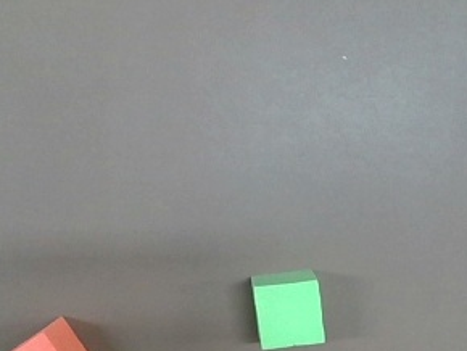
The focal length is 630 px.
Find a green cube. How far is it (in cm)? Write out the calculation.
Location: (289, 311)
Opposite edges: (257, 314), (321, 305)
Size in pixels = sqrt((321 - 257)^2 + (314 - 305)^2) = 65 px
Real size: about 5.8 cm
Depth = focal length * real size / size in pixels = 630 * 5.8 / 65 = 56.2 cm
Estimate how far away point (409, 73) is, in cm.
59.4
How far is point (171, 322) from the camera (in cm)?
62.7
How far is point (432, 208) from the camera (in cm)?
61.0
